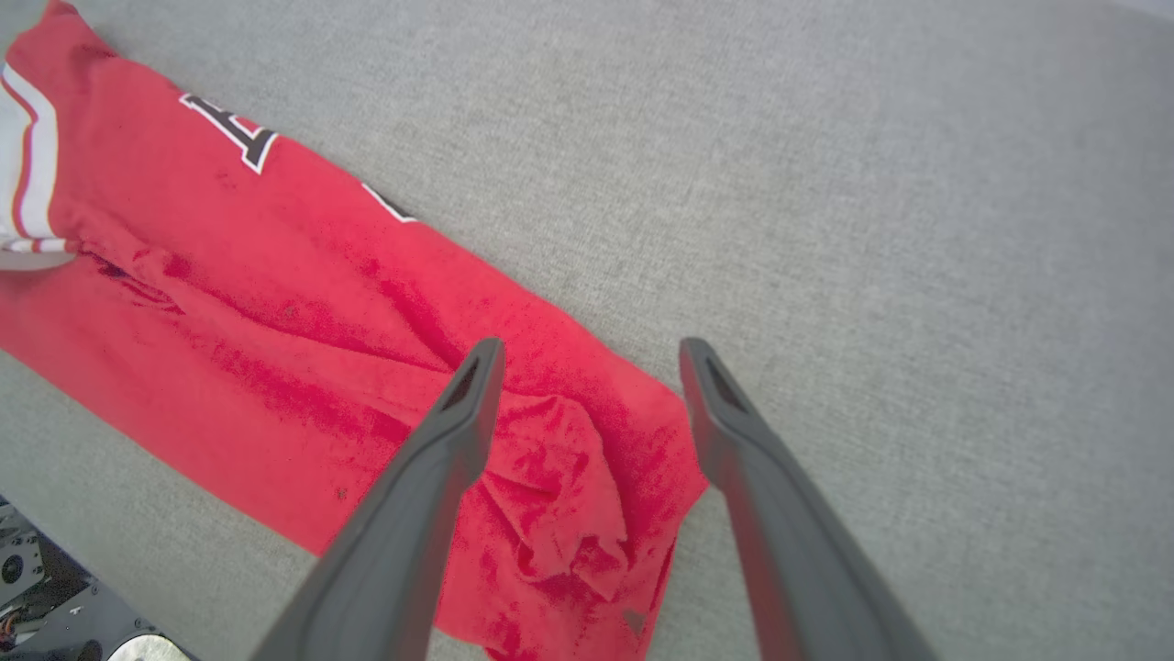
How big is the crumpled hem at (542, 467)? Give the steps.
Real span ~ 6.3 cm
Endpoints: (518, 395), (580, 578)
Span in pixels = sqrt((580 - 518)**2 + (578 - 395)**2) = 193 px
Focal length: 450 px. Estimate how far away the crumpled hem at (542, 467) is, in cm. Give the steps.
Depth = focal length * real span / span in pixels = 450 * 6.3 / 193 = 14.7 cm
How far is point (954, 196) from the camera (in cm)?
18.7
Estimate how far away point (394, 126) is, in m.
0.21
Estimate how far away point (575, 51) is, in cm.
22.1
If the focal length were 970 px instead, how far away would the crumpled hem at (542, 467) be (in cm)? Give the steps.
Depth = focal length * real span / span in pixels = 970 * 6.3 / 193 = 31.7 cm
